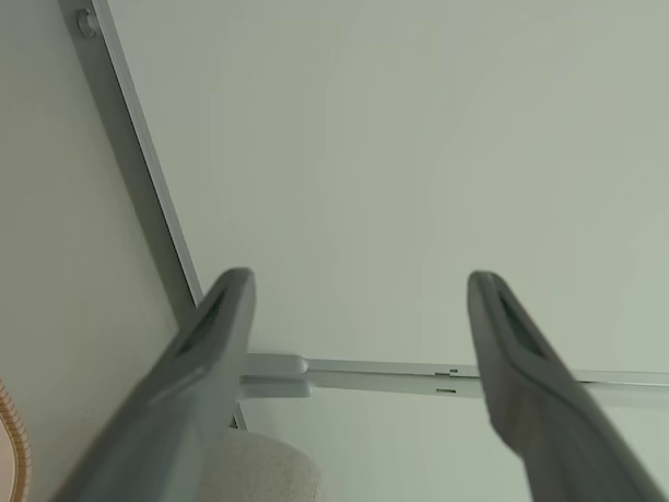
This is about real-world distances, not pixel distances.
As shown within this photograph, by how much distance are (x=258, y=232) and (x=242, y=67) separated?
0.243 m

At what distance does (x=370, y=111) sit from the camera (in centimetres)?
66.3

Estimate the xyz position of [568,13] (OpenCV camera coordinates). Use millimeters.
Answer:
(250, -253, 559)

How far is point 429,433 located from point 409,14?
0.748 m

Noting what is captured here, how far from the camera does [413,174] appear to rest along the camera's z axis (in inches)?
27.69

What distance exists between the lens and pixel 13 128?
60.4cm

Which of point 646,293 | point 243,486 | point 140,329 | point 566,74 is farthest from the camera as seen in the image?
point 140,329

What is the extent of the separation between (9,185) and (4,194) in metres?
0.012

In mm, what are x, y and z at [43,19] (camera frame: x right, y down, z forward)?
(-350, -280, 642)

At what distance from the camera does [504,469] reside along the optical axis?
1.031 meters

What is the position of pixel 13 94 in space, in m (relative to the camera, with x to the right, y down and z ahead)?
(-0.361, -0.177, 0.601)

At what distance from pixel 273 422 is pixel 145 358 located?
32.2cm

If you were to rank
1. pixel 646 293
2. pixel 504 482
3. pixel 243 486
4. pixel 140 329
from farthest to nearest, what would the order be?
1. pixel 504 482
2. pixel 140 329
3. pixel 646 293
4. pixel 243 486

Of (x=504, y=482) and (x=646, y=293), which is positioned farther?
(x=504, y=482)

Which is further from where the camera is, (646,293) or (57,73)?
(646,293)

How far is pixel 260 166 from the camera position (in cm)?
73.4

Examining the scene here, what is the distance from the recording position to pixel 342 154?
70.3cm

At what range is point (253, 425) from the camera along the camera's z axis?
1090mm

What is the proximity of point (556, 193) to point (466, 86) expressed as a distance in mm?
187

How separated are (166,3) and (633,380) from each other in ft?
2.870

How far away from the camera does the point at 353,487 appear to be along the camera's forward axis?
3.778 ft

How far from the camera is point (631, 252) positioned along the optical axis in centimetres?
71.2

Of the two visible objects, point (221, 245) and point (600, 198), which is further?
point (221, 245)
